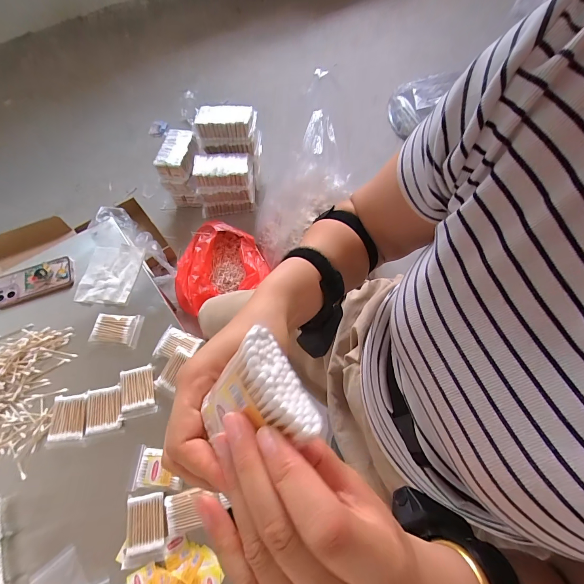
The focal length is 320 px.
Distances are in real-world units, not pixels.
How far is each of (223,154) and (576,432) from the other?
1.263 metres

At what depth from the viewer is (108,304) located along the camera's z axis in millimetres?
663

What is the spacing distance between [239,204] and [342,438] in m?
0.992

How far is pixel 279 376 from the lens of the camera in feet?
0.499

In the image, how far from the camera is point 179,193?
4.160 feet

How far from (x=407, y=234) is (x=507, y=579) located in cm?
29.7

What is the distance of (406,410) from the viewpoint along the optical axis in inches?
13.03

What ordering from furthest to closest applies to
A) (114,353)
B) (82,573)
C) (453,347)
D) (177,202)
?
(177,202), (114,353), (82,573), (453,347)

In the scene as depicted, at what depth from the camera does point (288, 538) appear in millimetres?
124

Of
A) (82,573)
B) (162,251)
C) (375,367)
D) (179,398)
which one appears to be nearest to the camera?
(179,398)

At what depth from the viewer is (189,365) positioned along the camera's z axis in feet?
0.675

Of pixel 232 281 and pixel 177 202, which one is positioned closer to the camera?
pixel 232 281

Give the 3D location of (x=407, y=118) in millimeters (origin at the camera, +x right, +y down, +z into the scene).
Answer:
(514, -770, 1398)

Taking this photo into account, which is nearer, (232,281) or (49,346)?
(49,346)

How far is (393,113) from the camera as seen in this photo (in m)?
1.454

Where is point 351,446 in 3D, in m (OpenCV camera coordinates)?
(0.092, 0.236, 0.482)

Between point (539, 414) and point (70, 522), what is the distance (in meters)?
0.728

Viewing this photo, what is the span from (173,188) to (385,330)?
1116mm

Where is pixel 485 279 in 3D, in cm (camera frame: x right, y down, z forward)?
(12.8, -0.9, 20.8)

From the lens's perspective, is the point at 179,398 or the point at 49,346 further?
the point at 49,346

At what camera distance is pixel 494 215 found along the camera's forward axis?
7.89 inches

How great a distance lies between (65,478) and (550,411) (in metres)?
0.710

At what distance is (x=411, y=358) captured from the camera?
25.1 cm
